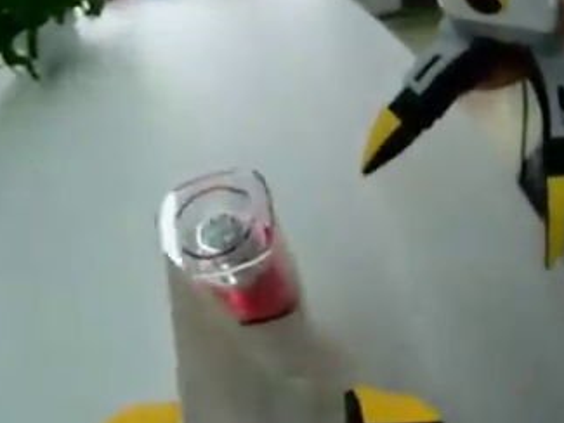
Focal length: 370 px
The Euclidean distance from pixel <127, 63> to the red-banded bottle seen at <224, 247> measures 60.3 centimeters.
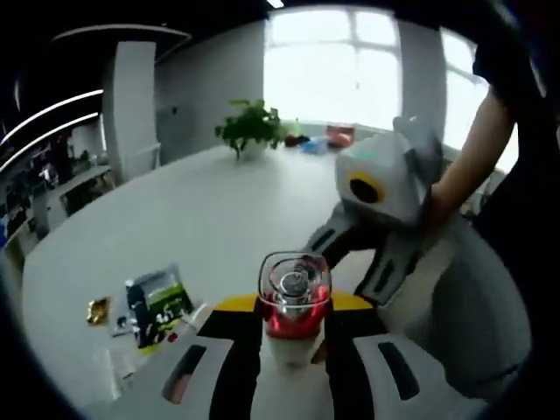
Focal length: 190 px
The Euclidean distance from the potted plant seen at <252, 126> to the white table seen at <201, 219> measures 59.5 centimeters.
